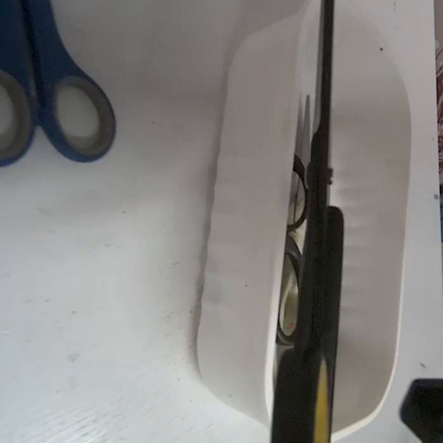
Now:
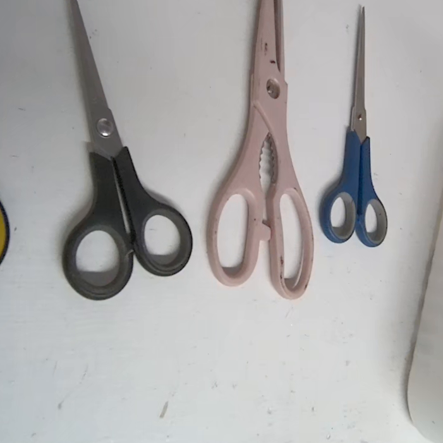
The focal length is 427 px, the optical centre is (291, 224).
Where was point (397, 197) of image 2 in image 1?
[137, 71]
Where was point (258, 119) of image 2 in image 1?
out of view
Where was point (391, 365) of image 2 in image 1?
[167, 328]
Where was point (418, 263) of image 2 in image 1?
[196, 171]
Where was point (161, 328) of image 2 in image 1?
out of view
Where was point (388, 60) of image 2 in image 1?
out of view
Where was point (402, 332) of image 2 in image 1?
[180, 277]
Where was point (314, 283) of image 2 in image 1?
out of view
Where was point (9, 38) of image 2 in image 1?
out of view
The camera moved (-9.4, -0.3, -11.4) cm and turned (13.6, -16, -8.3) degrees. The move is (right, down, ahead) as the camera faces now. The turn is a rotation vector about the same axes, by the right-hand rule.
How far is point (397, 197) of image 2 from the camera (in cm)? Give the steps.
In image 1: (137, 71)
Lens distortion: small, but non-square pixels can throw off triangulation
Estimated depth ≈ 35.3 cm
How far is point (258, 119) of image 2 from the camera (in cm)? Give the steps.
In image 1: out of view, so can't triangulate
Estimated depth ≈ 26.1 cm
